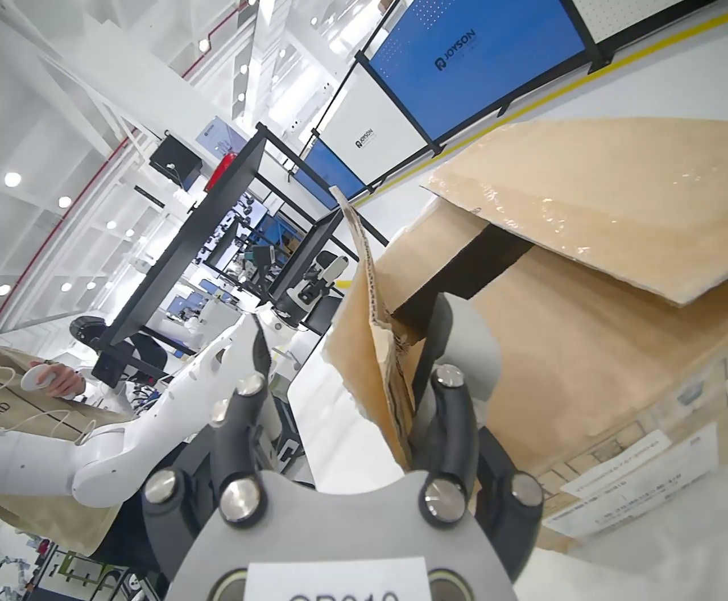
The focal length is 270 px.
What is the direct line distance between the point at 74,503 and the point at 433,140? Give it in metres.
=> About 3.30 m.
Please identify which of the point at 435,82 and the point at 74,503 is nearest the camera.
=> The point at 74,503.
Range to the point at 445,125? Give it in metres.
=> About 2.47 m.
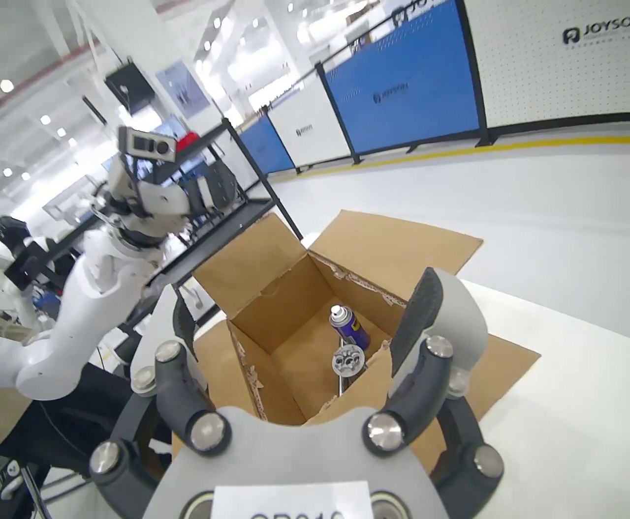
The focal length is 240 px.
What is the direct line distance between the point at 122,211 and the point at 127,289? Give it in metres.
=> About 0.14 m.
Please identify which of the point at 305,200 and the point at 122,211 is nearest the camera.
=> The point at 122,211.
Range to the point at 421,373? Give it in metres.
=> About 0.07 m.
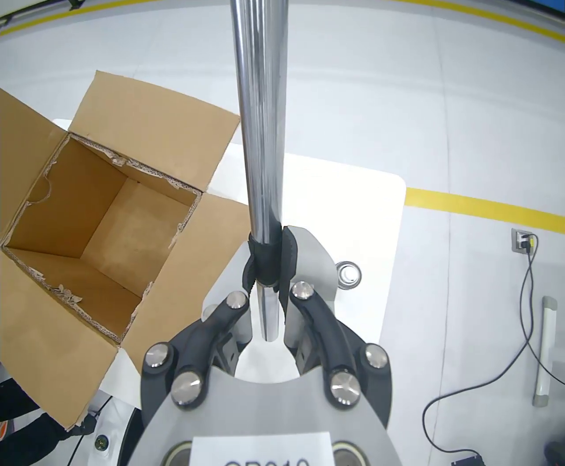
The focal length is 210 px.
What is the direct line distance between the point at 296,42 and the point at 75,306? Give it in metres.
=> About 1.78 m.
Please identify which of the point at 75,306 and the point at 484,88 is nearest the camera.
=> The point at 75,306.
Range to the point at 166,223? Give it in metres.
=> About 0.47 m.
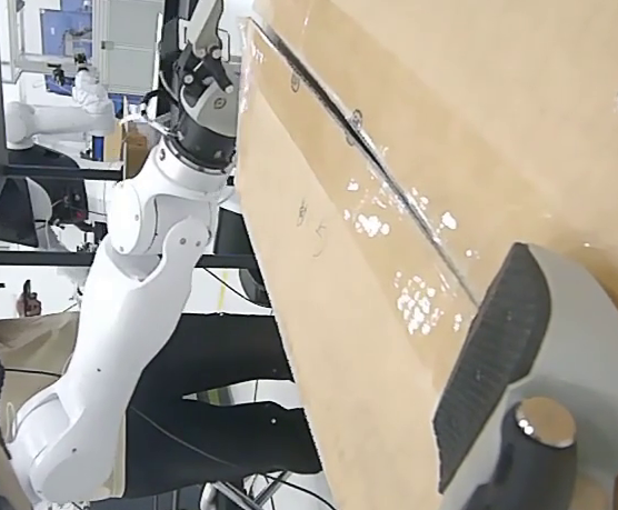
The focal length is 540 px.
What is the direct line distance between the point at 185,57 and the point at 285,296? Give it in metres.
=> About 0.25 m.
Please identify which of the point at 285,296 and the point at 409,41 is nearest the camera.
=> The point at 409,41.
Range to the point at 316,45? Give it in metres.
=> About 0.21 m.
